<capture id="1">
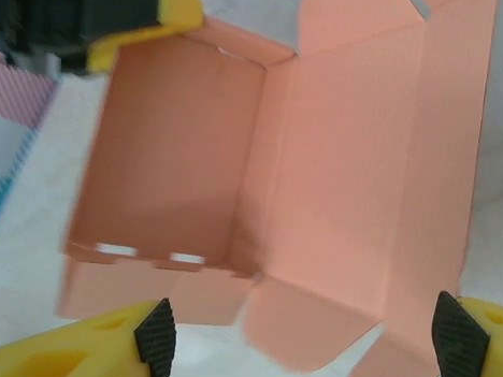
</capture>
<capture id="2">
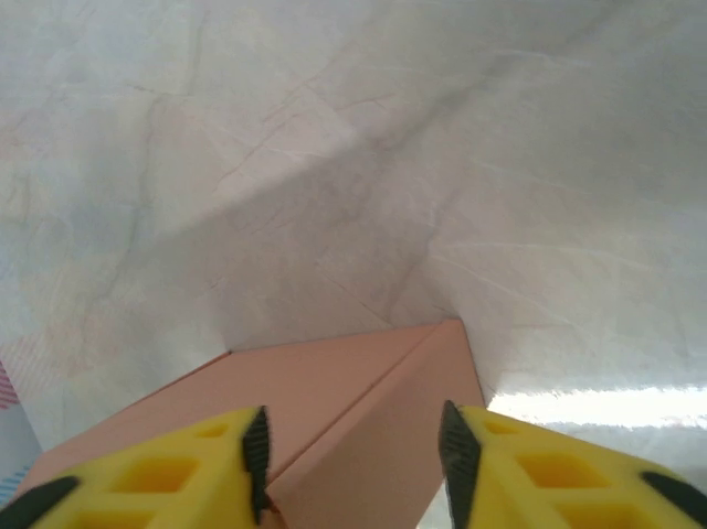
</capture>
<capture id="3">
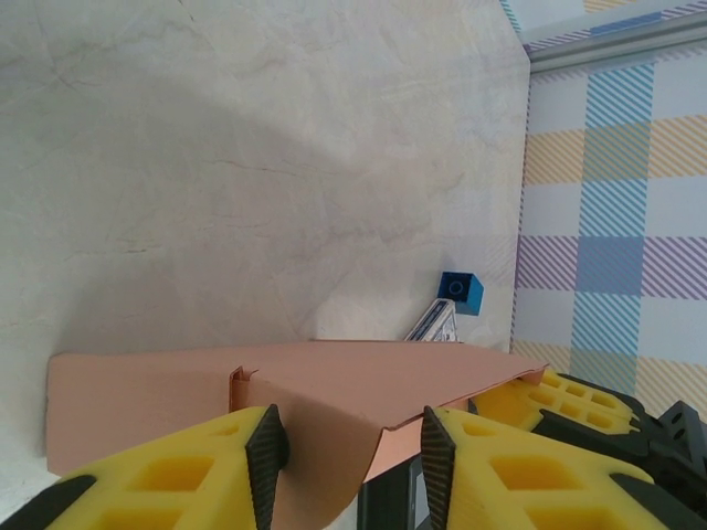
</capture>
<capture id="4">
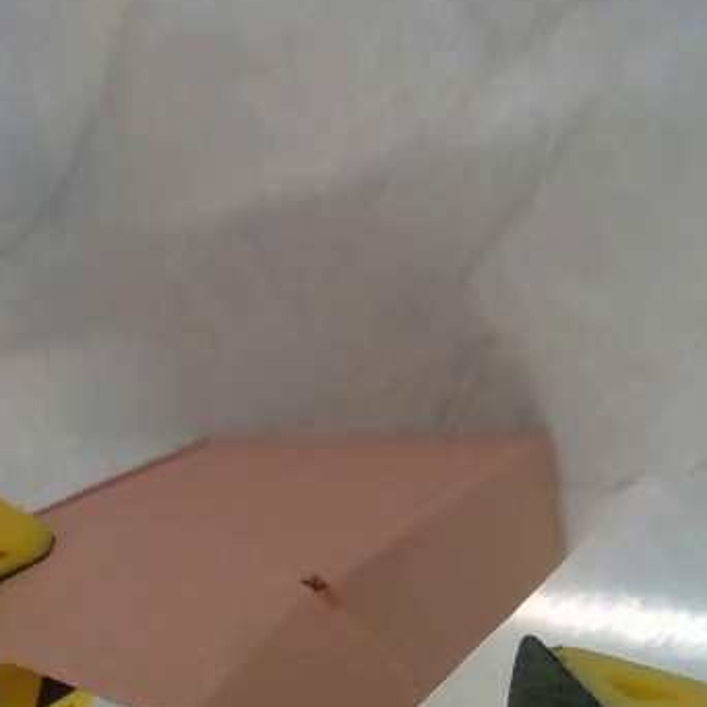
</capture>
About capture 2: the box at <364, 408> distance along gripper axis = 0.02 m.
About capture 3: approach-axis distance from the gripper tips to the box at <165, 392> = 0.03 m.
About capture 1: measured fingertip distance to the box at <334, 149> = 0.15 m.
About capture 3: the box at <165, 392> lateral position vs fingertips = Left: 0.05 m.
